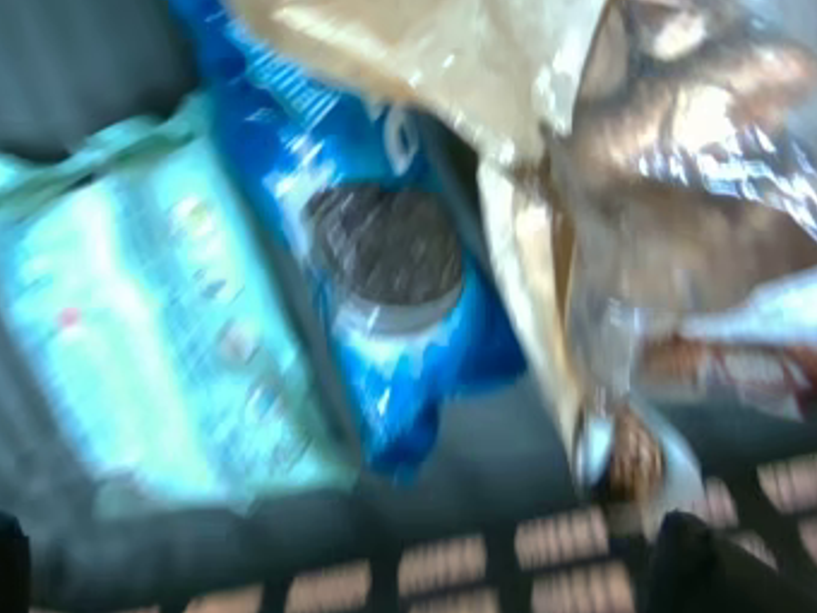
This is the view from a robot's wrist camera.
(1) Advance the TCP 0.3 metres along its approach direction: would it remain short of the green packet at (138,294)?
Solution: No
(2) Find the left/right offset of the green packet at (138,294) relative to the tips of the gripper. Roughly is fine.
Solution: Left 0.05 metres
